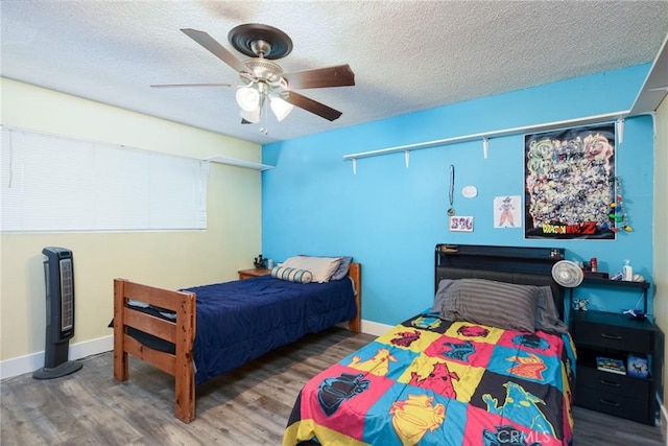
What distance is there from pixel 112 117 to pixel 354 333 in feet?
11.5

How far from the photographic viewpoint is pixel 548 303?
2453 millimetres

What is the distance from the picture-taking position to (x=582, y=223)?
2.56 metres

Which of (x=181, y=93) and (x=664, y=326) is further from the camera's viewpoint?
(x=181, y=93)

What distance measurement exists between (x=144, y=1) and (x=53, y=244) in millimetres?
2406

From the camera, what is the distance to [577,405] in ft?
7.43

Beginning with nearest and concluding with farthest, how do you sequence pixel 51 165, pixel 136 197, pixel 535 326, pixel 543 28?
pixel 543 28
pixel 535 326
pixel 51 165
pixel 136 197

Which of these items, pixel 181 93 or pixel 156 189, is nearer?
pixel 181 93

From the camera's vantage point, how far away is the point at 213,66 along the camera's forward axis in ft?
7.91

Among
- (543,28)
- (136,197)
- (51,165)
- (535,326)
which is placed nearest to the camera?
(543,28)

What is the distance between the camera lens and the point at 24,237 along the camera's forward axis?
109 inches

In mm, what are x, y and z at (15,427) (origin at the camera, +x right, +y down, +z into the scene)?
(-2037, 1307, 2033)

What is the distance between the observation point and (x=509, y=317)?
7.68 ft

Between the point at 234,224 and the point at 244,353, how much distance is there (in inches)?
91.9

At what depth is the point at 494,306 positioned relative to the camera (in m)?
2.43

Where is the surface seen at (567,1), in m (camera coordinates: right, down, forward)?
(1.26, -1.20, 1.72)

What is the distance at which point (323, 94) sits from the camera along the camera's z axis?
2.95 m

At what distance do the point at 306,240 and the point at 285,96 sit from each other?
2.47 metres

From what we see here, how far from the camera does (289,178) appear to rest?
4.53 metres

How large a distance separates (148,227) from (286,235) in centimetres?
171

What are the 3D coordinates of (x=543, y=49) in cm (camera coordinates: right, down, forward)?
(144, -119, 219)

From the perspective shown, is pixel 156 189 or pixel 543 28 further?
pixel 156 189

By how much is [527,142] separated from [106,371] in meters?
4.22
